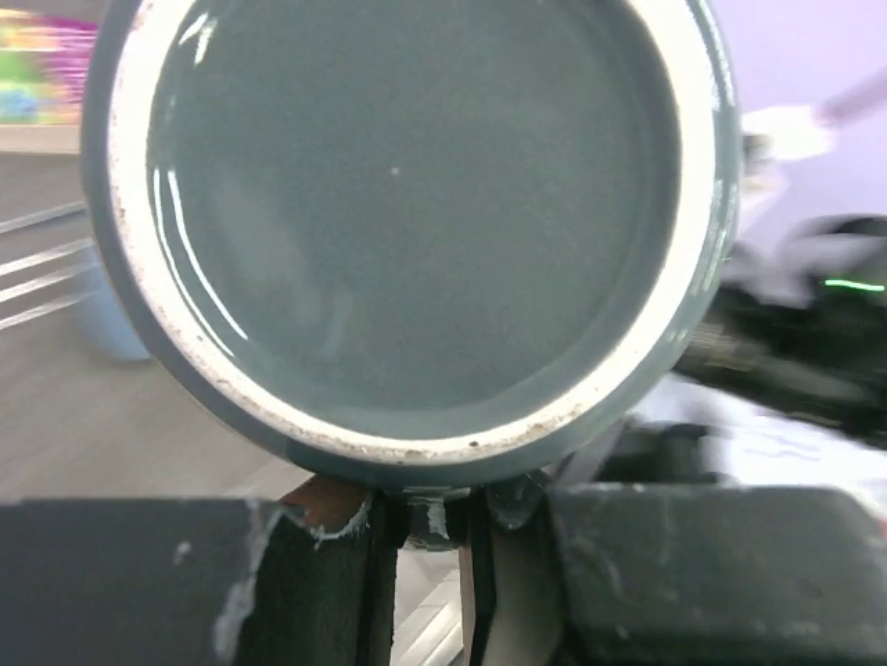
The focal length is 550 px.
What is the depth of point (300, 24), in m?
0.074
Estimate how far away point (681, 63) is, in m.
0.068
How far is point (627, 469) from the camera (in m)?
0.542
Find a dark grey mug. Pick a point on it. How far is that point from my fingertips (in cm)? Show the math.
Where the fingertips would meet: pixel (432, 402), depth ≈ 14.9 cm
Dark grey mug: pixel (417, 235), depth ≈ 7.7 cm
Ahead = object depth - fingertip depth = 7.7 - 14.9 = -7.2 cm
Right of the fingertips ≈ 0.0 cm
Down from the fingertips ≈ -3.2 cm
Distance = √(ahead² + right² + down²) = √((-7.2)² + 0.0² + (-3.2)²) = 7.9 cm
